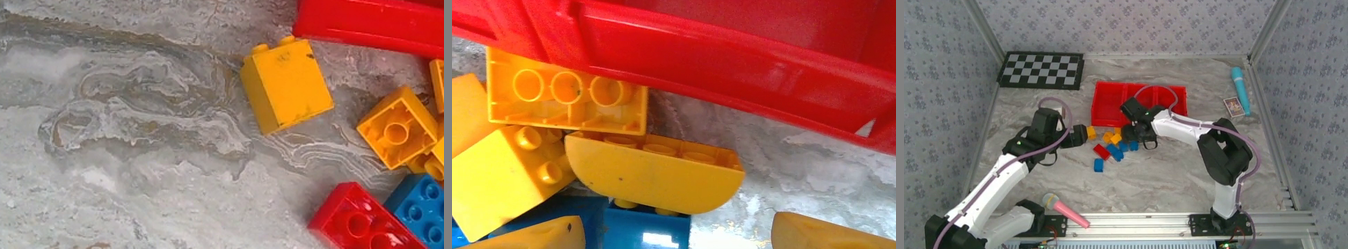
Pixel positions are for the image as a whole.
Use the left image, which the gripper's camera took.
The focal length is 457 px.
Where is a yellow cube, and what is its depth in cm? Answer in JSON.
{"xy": [285, 85], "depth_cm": 22.6}
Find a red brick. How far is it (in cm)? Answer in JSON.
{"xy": [374, 243], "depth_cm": 24.0}
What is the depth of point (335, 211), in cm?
22.4
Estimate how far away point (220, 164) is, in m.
0.241
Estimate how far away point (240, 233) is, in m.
0.236
